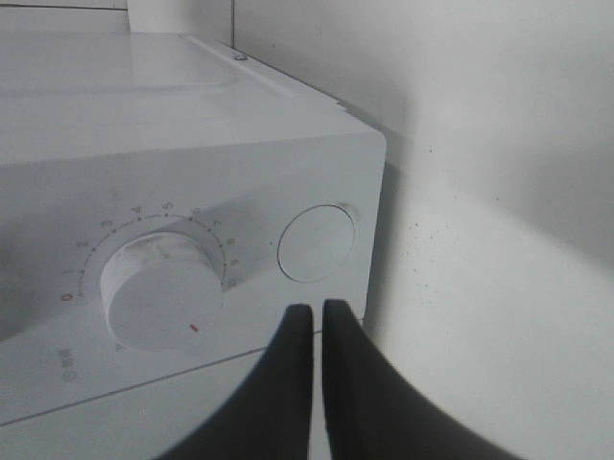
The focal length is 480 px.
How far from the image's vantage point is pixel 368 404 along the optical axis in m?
0.075

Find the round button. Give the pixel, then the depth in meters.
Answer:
(316,242), 0.189 meters

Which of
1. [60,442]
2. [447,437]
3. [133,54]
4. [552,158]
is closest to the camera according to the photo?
[447,437]

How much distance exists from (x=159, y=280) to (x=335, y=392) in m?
0.079

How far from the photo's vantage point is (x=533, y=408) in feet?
0.498

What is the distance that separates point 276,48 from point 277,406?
0.286 metres

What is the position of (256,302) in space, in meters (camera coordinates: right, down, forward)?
(-0.020, 0.036, 0.190)

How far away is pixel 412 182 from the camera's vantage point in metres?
0.202

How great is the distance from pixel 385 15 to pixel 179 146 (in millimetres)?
115

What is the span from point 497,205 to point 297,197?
0.069m

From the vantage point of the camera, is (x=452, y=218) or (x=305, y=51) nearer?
(x=452, y=218)

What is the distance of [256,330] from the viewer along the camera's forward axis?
19.7 centimetres

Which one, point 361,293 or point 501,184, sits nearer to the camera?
point 501,184

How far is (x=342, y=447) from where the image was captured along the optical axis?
82 mm

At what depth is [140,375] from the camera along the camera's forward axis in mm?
182

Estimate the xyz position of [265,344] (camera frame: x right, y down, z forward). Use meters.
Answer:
(-0.018, 0.056, 0.203)

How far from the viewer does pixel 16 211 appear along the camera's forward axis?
0.139m

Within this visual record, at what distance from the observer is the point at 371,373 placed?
0.086 metres
